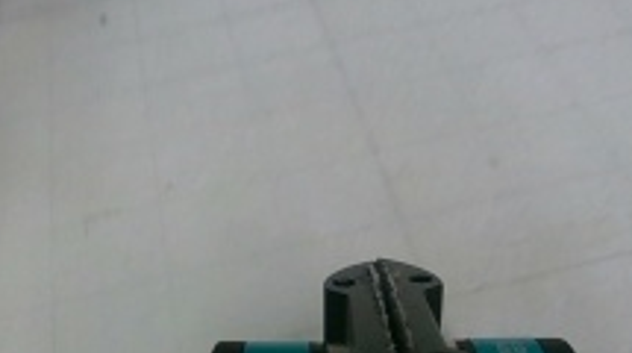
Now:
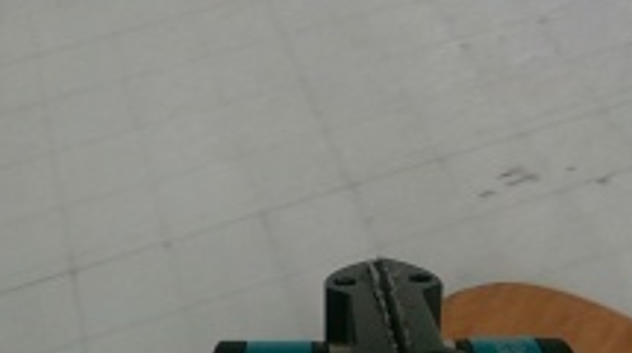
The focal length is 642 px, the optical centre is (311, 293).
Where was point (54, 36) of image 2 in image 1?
[85, 351]
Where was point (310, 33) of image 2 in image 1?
out of view
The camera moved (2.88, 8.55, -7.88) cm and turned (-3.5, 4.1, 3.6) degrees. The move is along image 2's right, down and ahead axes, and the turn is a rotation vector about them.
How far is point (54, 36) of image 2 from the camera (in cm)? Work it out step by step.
Match in image 1: (85, 351)
Lens distortion: small
Corrected for the turn = (85, 351) rotated by (3.5, -4.1, -3.6) degrees = (36, 329)
Disparity in y = 329 - 36 = 293 px
Pixels from centre = 329 - 293 = 36 px
Depth = (focal length · move down - pixels from centre · move ahead) / disparity = (642 · 8.55 - 36 · (-7.88)) / 293 = (5489.1 - (-283.68)) / 293 = 5772.78 / 293 = 19.7 cm
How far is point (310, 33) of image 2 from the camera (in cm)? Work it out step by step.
Match in image 1: out of view, so can't triangulate
Depth ≈ 18.9 cm
